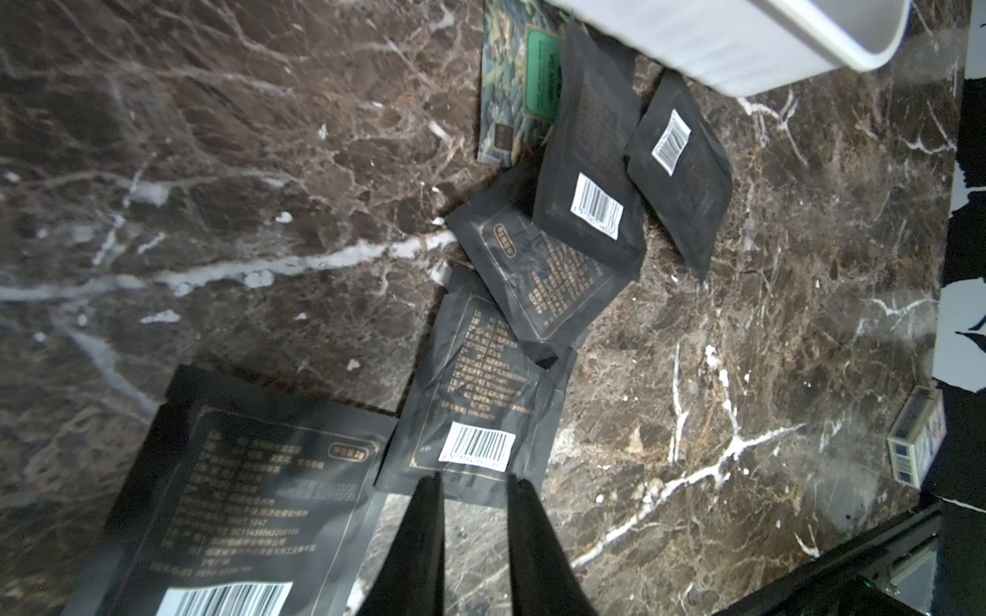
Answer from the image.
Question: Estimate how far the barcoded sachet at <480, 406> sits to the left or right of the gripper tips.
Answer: Left: 0.2 cm.

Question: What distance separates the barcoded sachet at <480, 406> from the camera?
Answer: About 15.1 cm.

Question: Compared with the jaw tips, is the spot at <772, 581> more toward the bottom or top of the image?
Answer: Bottom.

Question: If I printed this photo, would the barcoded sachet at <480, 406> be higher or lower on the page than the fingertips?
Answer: Higher.

